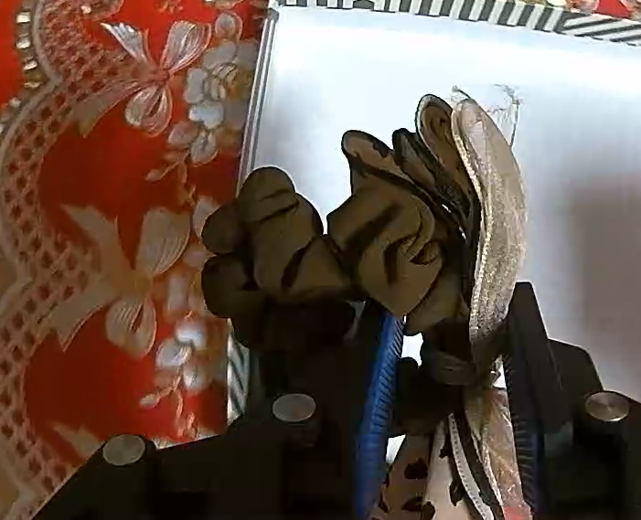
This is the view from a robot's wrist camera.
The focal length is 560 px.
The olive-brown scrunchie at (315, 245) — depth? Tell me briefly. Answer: That's 12.0 centimeters.
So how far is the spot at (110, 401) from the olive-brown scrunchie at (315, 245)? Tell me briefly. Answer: Straight line: 17.1 centimeters.
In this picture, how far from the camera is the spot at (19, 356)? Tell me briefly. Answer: 24.5 centimeters or so.
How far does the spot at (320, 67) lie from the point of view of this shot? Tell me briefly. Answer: Around 27.0 centimeters.
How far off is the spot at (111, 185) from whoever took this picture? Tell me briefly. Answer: About 26.2 centimeters from the camera.
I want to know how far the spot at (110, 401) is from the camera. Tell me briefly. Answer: 24.2 centimeters.
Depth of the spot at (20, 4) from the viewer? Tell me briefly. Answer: Roughly 28.3 centimeters from the viewpoint.
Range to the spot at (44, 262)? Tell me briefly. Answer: That's 25.4 centimeters.
